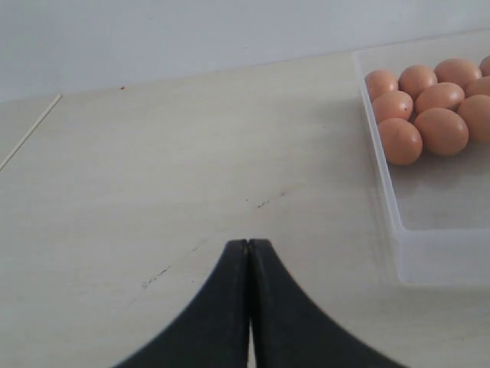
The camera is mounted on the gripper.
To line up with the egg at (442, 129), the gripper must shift right.
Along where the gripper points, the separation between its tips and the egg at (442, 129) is 24 centimeters.
